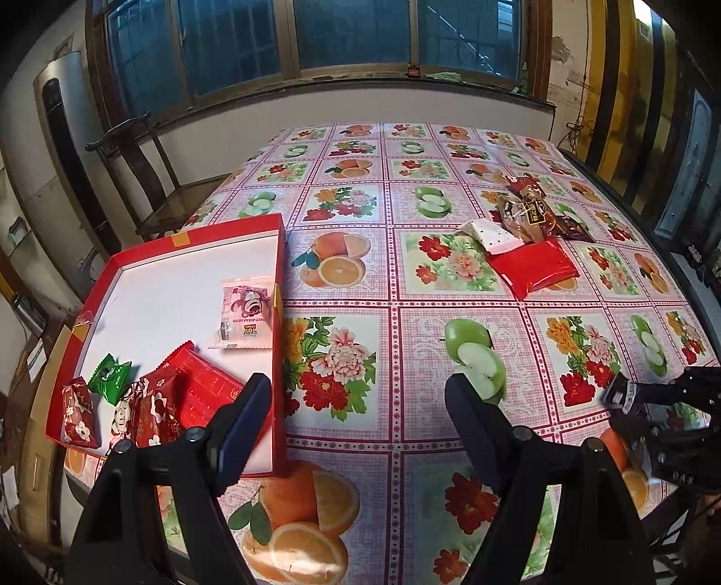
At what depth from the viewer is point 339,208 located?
35.1cm

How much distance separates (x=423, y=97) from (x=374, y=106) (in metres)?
0.249

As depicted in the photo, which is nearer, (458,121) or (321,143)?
(321,143)

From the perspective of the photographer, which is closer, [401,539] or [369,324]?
[401,539]

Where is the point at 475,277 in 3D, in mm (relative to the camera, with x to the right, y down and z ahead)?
(115, -24, 258)

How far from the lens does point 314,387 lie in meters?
0.192

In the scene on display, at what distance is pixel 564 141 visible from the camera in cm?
105.5

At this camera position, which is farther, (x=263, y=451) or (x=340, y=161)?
(x=340, y=161)

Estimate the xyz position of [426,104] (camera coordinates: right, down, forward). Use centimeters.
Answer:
(32.5, -96.3, 106.5)

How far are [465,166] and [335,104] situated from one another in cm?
101.5

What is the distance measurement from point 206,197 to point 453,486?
1.328 m

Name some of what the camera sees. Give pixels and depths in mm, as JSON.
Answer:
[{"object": "wooden chair", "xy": [149, 180], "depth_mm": 956}, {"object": "pink fruit-and-flower cloth", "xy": [397, 279], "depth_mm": 260}, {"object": "red box", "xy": [149, 252], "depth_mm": 283}]

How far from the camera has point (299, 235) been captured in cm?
31.8

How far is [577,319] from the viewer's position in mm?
215

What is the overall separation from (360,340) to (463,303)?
0.325ft

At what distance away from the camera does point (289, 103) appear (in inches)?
42.69

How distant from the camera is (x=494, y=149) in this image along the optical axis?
1.722 ft

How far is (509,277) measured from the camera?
0.246 meters
